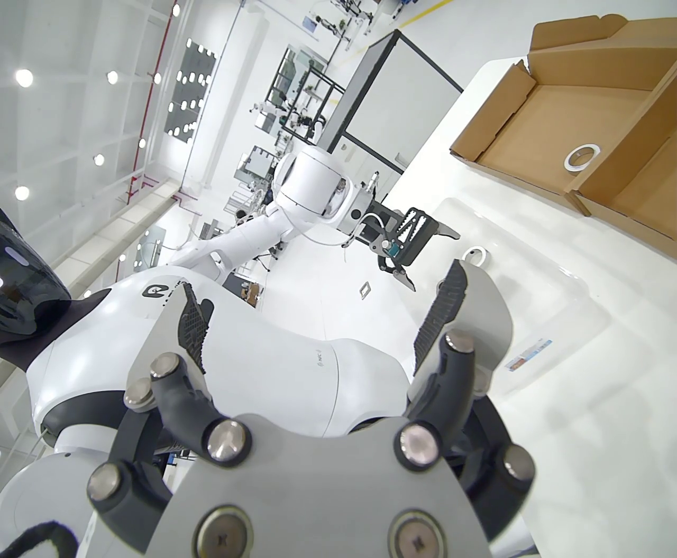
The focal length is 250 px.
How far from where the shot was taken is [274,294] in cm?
410.1

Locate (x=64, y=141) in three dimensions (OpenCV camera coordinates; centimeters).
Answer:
(-359.5, -182.4, 329.4)

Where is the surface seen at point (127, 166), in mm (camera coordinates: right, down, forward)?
(-3754, -2025, 4724)

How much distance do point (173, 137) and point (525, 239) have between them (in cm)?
612.2

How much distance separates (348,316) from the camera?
1.993 m

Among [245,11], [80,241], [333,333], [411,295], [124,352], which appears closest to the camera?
[124,352]

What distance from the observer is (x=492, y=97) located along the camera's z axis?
0.506 m

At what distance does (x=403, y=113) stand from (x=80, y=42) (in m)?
4.419

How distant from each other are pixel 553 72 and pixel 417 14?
4.131 metres

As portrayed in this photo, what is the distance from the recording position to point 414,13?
316.0 centimetres

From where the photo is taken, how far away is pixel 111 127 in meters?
3.956

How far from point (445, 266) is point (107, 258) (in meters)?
5.518

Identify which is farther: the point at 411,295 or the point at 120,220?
the point at 120,220

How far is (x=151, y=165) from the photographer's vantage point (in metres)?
5.185

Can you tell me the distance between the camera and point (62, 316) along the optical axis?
1.240 feet

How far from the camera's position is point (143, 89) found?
4148mm

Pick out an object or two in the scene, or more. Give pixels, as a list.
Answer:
- clear shallow tray [587,296]

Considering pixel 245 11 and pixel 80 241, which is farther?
pixel 80 241
